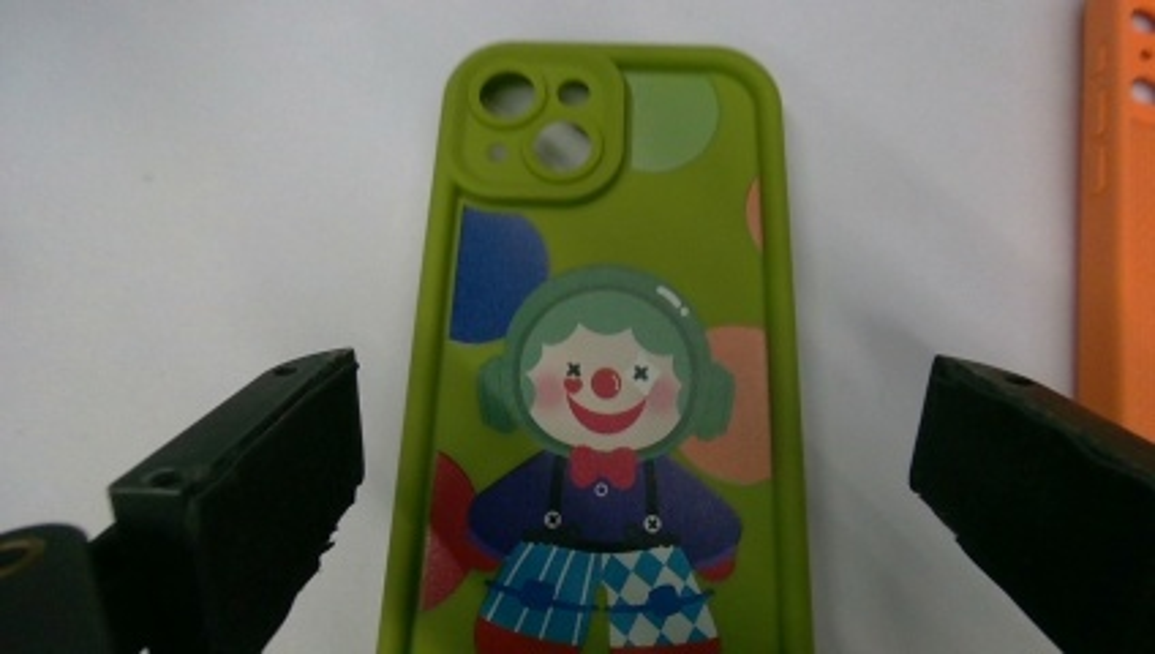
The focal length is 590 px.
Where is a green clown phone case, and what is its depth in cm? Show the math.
Location: (600, 513)
Edge pixels: (415, 348), (794, 348)
Span in pixels = 794 − 415 = 379 px
True span ≈ 7.5 cm
Depth = focal length × true span / span in pixels = 590 × 7.5 / 379 = 11.7 cm
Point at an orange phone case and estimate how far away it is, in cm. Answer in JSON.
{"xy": [1118, 186], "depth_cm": 12.3}
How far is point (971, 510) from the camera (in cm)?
7.8
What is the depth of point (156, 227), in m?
0.142
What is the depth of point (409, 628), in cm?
10.6
